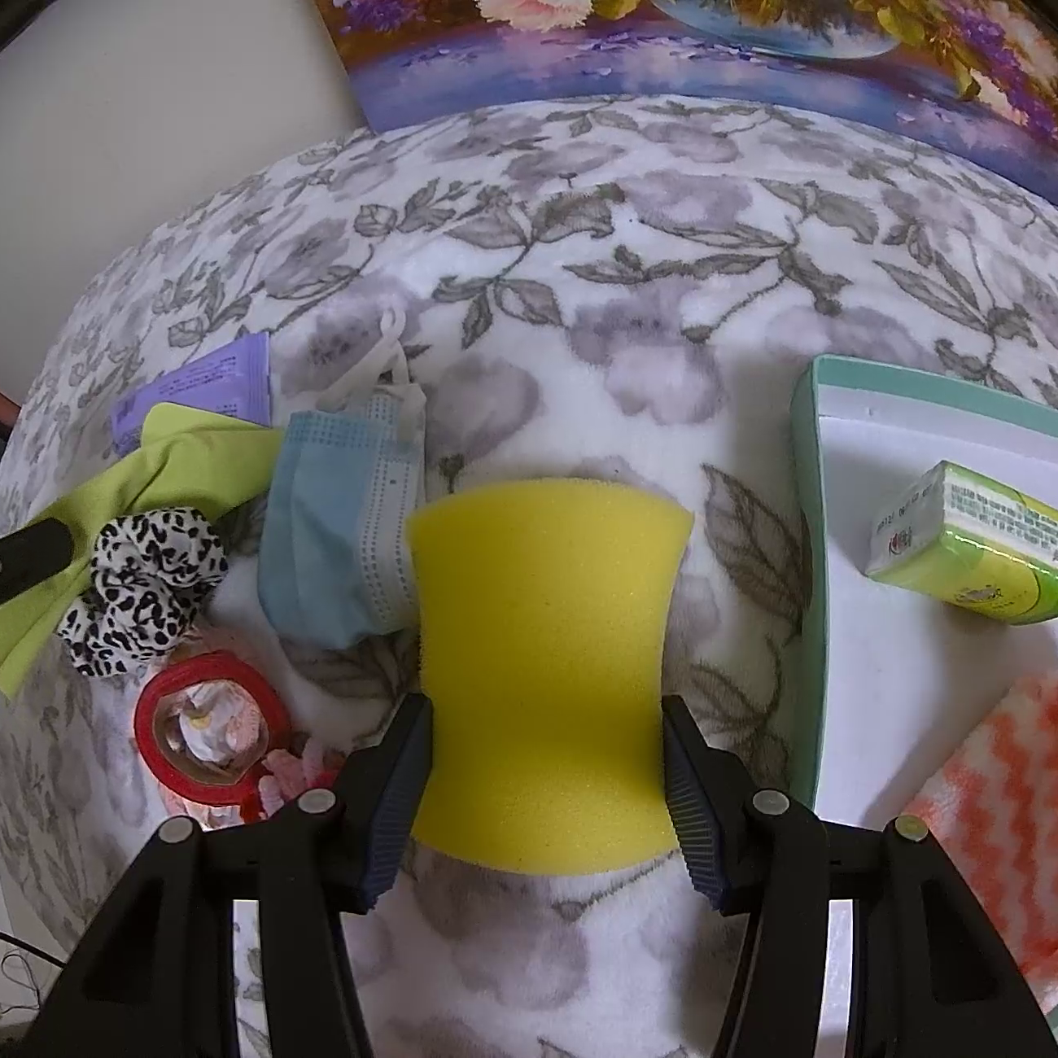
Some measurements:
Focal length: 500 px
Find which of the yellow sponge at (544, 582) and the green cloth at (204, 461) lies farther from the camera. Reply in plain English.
Measured from the camera, the farther of the yellow sponge at (544, 582) and the green cloth at (204, 461) is the green cloth.
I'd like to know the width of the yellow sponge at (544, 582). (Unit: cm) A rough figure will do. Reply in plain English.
From the image, the width of the yellow sponge at (544, 582) is estimated at 6 cm.
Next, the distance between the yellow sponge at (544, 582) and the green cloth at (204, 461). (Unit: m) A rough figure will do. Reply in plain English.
A string stretched from the yellow sponge at (544, 582) to the green cloth at (204, 461) would measure 0.14 m.
